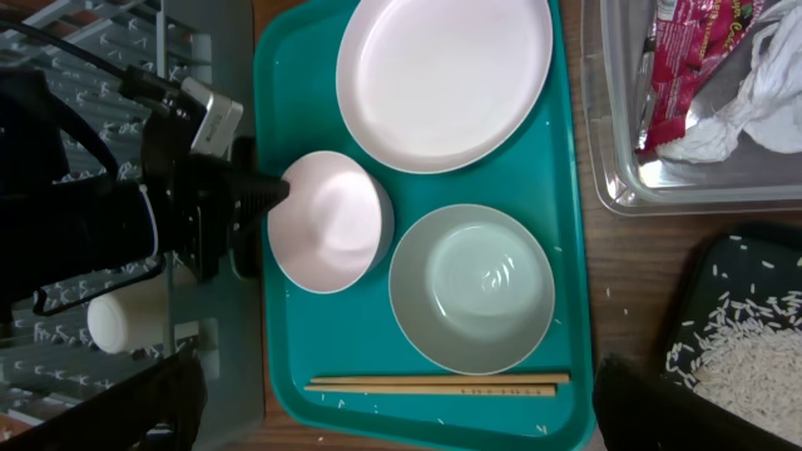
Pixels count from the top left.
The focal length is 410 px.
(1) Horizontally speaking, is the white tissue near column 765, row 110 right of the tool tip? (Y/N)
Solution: Y
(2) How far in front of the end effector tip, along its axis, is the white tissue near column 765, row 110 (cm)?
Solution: about 16.7 cm
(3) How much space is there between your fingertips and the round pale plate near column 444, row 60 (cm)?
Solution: about 30.4 cm
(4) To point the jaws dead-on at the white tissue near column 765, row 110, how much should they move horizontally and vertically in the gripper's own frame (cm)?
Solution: right: 21.0 cm; up: 3.4 cm
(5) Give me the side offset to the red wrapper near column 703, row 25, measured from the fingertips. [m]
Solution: right: 0.185 m
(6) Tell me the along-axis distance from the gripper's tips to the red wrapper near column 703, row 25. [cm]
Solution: about 20.3 cm
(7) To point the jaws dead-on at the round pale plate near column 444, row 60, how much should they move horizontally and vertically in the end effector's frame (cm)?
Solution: right: 3.7 cm; up: 5.4 cm
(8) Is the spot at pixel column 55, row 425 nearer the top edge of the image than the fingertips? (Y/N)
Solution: N
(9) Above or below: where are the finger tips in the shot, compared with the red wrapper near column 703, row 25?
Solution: below
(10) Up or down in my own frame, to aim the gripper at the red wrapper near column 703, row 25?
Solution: up
